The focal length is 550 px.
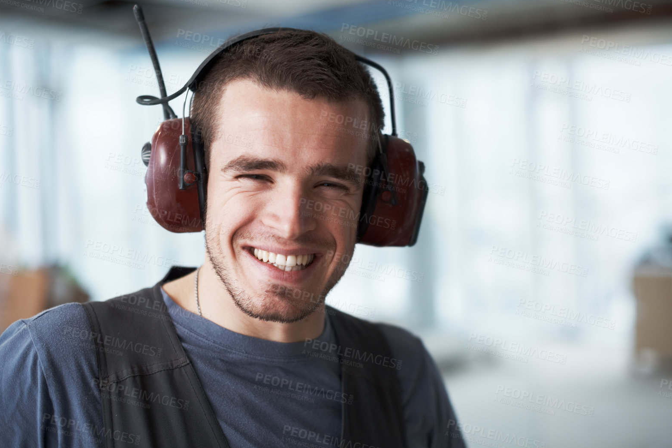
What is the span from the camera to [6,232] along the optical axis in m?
5.33

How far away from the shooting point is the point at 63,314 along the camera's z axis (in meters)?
0.96

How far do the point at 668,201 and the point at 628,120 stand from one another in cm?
67

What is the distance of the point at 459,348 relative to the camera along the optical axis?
5185 mm

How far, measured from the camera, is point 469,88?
5154 mm

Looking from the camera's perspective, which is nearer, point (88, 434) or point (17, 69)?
point (88, 434)

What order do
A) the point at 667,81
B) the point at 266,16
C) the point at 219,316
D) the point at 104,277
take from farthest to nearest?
the point at 104,277, the point at 266,16, the point at 667,81, the point at 219,316

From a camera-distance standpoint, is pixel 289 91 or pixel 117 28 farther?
pixel 117 28

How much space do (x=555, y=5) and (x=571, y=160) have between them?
45.7 inches

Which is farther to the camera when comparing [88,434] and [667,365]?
[667,365]

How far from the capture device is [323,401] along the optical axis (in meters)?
1.10

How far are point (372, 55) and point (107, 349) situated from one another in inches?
203

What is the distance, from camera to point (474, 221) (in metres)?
5.14

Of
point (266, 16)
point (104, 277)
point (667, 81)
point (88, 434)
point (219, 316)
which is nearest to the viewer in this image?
point (88, 434)

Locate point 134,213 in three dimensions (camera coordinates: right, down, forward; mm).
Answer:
(-2365, -124, 6475)

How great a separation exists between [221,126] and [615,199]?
156 inches

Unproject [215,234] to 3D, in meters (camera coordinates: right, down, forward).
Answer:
(-0.23, 0.02, 1.06)

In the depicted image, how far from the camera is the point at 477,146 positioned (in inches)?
199

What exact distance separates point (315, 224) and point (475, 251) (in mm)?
4384

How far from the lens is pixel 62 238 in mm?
5907

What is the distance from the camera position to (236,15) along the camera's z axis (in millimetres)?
5325

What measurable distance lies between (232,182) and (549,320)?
3.71 metres

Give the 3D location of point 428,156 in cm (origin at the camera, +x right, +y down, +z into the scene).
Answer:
(94, -68, 555)
